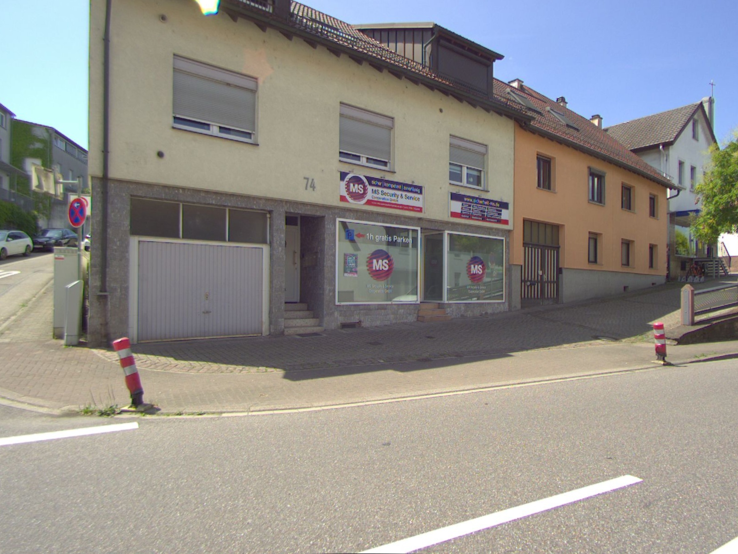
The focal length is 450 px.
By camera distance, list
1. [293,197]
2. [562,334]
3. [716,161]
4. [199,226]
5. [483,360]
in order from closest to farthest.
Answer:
[483,360] < [199,226] < [293,197] < [562,334] < [716,161]

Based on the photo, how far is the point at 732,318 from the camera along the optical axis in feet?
45.3

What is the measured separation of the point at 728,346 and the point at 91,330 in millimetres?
14521

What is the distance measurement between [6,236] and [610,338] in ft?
95.0

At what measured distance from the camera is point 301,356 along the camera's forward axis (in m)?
8.51

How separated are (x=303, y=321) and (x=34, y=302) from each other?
7662 mm

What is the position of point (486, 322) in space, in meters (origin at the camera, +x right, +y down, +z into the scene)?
(3.49, 1.28, 13.44)

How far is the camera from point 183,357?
8008 mm

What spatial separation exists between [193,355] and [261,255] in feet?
11.2

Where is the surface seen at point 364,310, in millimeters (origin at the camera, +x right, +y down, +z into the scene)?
(-131, 901, 12556)

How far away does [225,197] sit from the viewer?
33.4ft

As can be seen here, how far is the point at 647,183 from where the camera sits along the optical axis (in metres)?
24.1

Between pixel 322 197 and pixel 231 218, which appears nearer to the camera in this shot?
pixel 231 218

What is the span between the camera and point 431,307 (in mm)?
14010

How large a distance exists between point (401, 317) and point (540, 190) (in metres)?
8.05

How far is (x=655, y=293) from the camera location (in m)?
20.2

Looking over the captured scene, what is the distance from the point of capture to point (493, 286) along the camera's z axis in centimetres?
1640

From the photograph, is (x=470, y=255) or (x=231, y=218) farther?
(x=470, y=255)

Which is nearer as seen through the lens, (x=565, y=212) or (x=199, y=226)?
(x=199, y=226)

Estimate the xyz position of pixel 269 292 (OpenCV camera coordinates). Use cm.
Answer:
(-242, 35, 1099)

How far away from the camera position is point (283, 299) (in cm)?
1240

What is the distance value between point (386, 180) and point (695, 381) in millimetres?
8378

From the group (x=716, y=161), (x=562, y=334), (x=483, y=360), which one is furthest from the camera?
(x=716, y=161)
